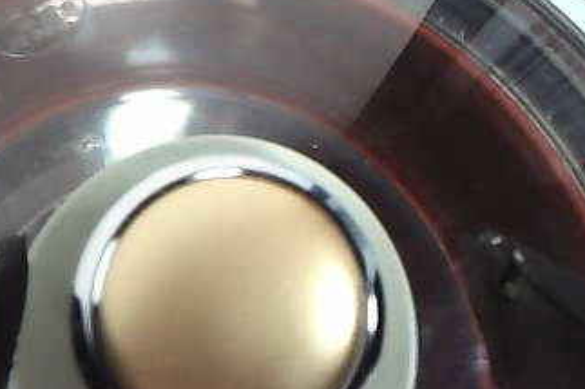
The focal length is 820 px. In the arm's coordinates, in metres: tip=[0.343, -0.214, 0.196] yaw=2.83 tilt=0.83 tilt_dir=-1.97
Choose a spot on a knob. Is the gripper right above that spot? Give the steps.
Knob: at (232, 315)
Going straight down, the gripper lands at: (250, 259)
Gap right in the picture ≈ -0.004 m
Gap up in the picture ≈ -0.011 m
Picture right, in the arm's axes = (cos(yaw), sin(yaw)) = (cos(2.83), sin(2.83)) = (-0.952, 0.307)
Picture up, in the arm's axes = (-sin(yaw), cos(yaw)) = (-0.307, -0.952)
Move = gap right × picture right + gap up × picture up = -0.004 × (-0.952, 0.307) + (-0.011) × (-0.307, -0.952) = (0.007, 0.009) m
Goal = tip + move = (0.343, -0.214) + (0.007, 0.009) = (0.350, -0.205) m
Length of the move = √(0.007² + 0.009²) = 0.011 m
Lined up (within 0.02 m)? 0.011 < 0.02, so yes
